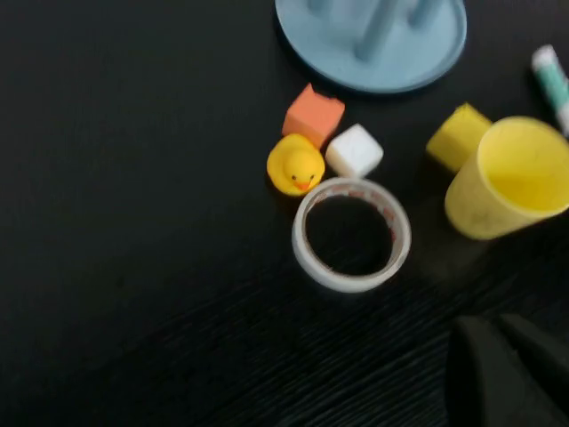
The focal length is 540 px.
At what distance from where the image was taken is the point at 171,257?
1.417 feet

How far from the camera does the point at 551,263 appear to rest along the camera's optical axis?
1.541 ft

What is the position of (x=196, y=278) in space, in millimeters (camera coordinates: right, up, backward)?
(-72, -47, -427)

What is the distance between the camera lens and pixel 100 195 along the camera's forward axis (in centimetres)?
44.9

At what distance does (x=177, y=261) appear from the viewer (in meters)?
0.43

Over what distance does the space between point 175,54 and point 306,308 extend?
277mm

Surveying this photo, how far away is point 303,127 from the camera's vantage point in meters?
0.46

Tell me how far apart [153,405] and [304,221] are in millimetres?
179

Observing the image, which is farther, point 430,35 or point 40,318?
point 430,35

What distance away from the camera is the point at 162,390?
38.9 cm

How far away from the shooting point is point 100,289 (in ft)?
1.36

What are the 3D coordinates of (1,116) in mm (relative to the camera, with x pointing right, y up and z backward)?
(-246, 89, -471)

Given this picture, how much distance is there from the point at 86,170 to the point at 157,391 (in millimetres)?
194

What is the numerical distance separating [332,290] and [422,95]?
0.743ft

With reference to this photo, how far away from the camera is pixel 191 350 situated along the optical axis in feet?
1.32

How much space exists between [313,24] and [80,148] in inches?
10.27

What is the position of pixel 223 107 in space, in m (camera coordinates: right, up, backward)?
(-0.059, 0.104, -0.502)

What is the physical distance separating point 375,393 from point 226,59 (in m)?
0.34

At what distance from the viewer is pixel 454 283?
1.477 feet
